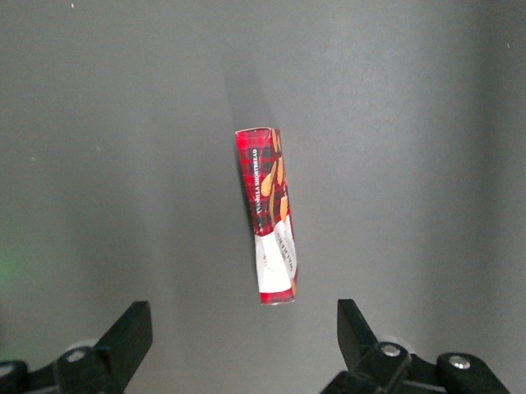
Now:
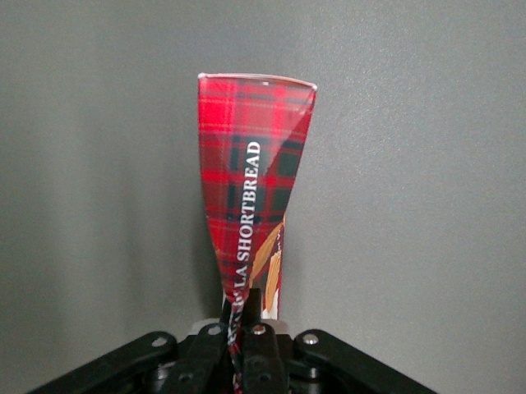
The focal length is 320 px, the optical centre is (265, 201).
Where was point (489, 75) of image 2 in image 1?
[376, 103]
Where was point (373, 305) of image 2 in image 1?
[336, 222]
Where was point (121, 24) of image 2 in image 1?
[200, 100]
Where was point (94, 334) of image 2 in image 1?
[198, 253]
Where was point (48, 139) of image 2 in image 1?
[170, 158]
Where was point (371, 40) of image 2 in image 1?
[317, 93]
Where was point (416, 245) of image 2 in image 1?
[353, 189]
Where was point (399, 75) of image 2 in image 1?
[333, 108]
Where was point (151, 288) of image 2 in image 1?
[225, 226]
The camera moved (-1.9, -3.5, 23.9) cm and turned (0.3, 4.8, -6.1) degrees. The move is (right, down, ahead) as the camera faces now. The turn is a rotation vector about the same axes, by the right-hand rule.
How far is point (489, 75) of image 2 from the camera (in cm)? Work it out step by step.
In image 1: (376, 103)
Lens distortion: small
With the camera's turn undone = (376, 103) rotated by (-0.3, -4.8, 6.1) degrees = (356, 118)
Disparity in x = 356 − 489 = -133 px
Pixels from centre = 356 − 265 = 91 px
Depth = (focal length × move right − pixels from centre × move ahead) ÷ disparity = (320 × (-1.9) − 91 × 23.9) ÷ (-133) = (-608 − 2174.9) ÷ (-133) = -2782.9 ÷ (-133) = 20.9 cm
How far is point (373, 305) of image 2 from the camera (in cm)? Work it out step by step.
In image 1: (336, 222)
Lens distortion: small
With the camera's turn undone = (336, 222) rotated by (-0.3, -4.8, 6.1) degrees = (306, 229)
Disparity in y = 229 − 305 = -76 px
Pixels from centre = 229 − 201 = 28 px
Depth = (focal length × move down − pixels from centre × move ahead) ÷ disparity = (320 × (-3.5) − 28 × 23.9) ÷ (-76) = (-1120 − 669.2) ÷ (-76) = -1789.2 ÷ (-76) = 23.5 cm
